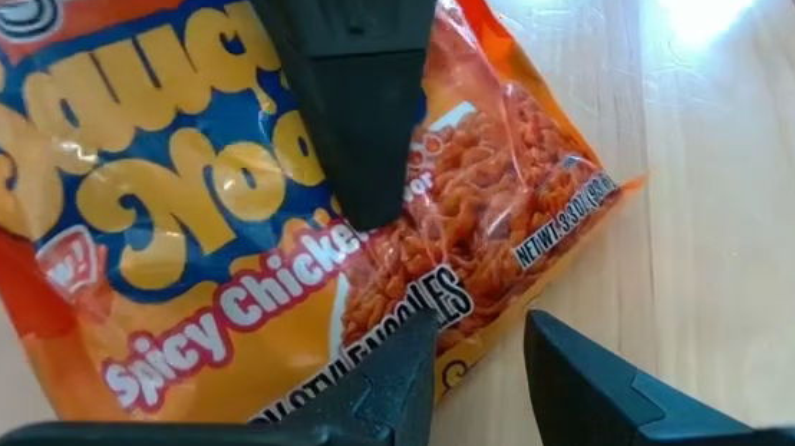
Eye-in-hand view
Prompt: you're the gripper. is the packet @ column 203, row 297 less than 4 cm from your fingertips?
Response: no

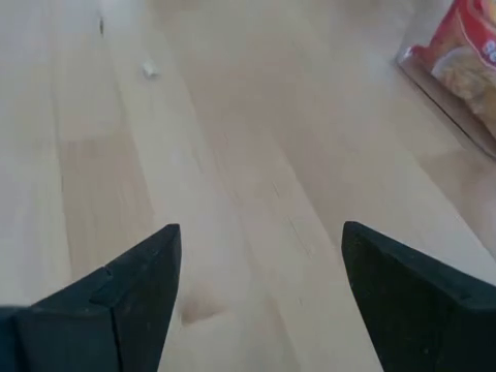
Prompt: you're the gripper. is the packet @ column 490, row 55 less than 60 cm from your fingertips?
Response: yes

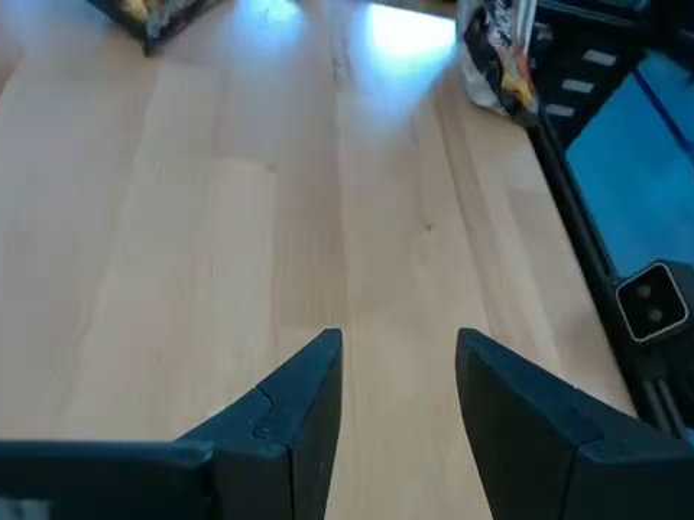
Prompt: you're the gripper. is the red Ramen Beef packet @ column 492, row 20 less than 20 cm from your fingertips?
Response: no

